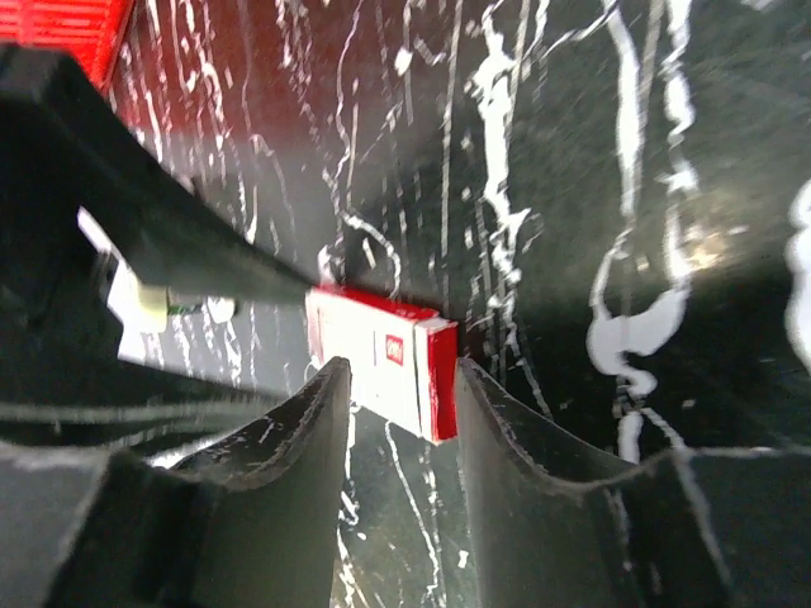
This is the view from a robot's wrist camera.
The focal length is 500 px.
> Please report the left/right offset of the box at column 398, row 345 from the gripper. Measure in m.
About 0.002 m left, I think.
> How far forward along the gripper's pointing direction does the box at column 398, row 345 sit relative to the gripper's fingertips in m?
0.012 m.
